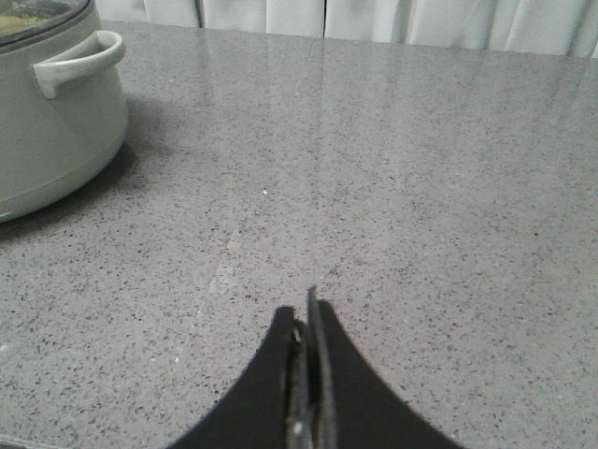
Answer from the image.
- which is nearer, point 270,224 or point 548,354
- point 548,354
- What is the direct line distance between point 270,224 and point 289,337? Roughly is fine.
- 28 centimeters
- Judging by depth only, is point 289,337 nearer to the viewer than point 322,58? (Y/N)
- Y
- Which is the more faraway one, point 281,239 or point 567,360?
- point 281,239
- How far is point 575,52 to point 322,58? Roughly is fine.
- 36 centimeters
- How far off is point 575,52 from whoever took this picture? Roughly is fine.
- 66 centimeters
